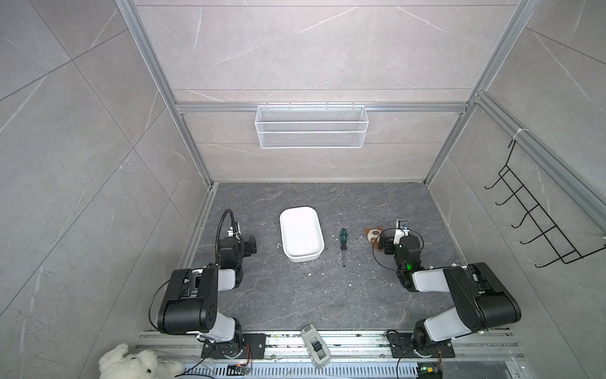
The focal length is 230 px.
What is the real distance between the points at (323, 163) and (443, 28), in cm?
67.2
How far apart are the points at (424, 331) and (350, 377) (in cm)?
26.6
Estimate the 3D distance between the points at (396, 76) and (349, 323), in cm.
91.0
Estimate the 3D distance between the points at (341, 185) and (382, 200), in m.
0.22
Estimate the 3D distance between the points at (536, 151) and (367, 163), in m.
0.63
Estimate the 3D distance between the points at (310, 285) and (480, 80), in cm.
100.4
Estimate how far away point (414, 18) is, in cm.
72.4
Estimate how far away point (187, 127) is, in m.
1.00
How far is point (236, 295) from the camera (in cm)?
85.9
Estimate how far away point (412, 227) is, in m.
1.05
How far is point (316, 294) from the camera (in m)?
0.86
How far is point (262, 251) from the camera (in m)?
0.97
